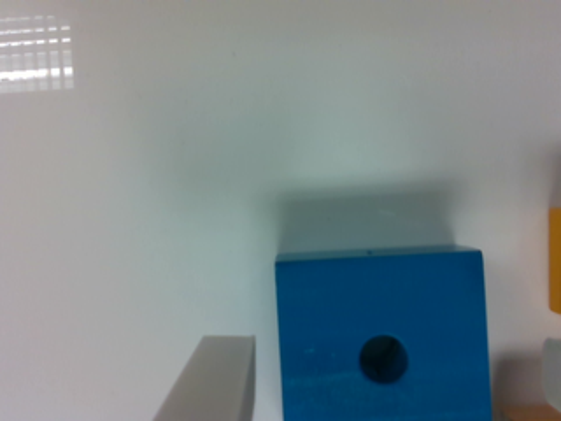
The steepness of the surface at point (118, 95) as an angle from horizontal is 0°.
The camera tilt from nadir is 1°.
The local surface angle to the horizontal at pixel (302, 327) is 0°.
